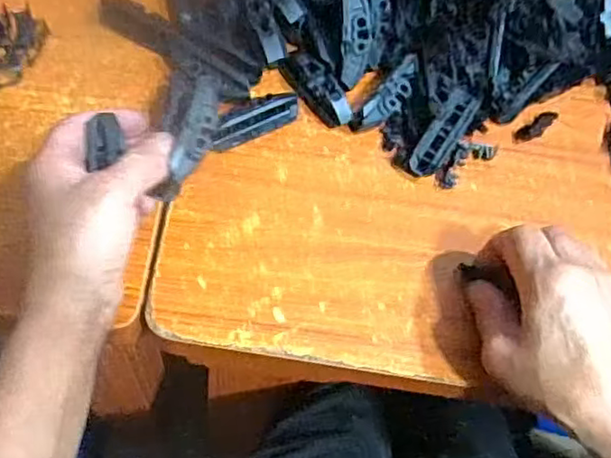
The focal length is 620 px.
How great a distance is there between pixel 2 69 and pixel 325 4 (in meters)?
0.243

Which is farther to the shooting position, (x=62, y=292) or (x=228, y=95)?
(x=228, y=95)

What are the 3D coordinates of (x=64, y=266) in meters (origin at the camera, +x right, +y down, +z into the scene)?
(-0.119, 0.018, 0.293)

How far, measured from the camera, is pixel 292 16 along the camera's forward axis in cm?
47.2

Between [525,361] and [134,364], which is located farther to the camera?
[134,364]

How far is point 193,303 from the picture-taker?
1.239 ft

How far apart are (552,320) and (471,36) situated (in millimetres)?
240

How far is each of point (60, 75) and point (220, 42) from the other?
123 mm

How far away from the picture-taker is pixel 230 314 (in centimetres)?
37.8

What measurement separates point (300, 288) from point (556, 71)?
25.7 cm

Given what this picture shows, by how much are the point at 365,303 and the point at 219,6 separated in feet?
0.822

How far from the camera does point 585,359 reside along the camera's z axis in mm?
322

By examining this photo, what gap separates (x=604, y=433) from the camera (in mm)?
310

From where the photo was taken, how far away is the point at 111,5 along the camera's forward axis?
48.3 cm

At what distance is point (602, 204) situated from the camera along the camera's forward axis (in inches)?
18.28

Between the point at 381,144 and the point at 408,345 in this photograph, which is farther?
the point at 381,144

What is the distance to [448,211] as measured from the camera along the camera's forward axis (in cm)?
44.0

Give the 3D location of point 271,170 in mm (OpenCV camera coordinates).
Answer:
(-25, -39, 437)

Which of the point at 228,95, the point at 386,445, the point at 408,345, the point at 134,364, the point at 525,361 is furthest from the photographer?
the point at 134,364

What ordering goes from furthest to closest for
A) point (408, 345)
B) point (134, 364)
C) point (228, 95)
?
point (134, 364) > point (228, 95) > point (408, 345)

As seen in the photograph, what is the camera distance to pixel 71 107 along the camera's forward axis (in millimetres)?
446

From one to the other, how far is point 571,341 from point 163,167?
234mm

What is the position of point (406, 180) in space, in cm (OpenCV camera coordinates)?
(6.8, -3.2, 44.8)
